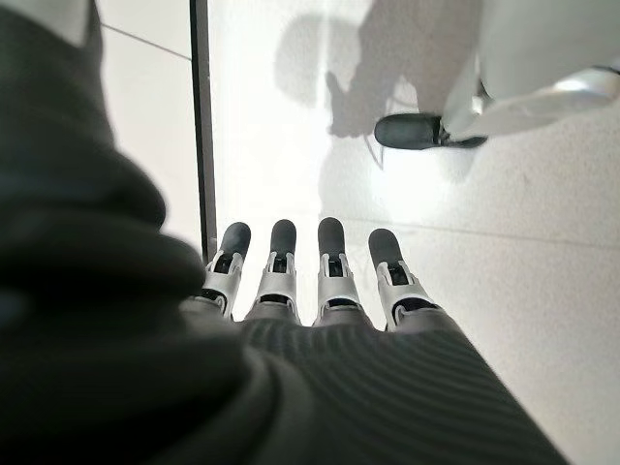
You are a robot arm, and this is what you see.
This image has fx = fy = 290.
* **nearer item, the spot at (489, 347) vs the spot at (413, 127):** spot at (413, 127)
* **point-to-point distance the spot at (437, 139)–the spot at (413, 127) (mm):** 42
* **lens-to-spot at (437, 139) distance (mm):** 456
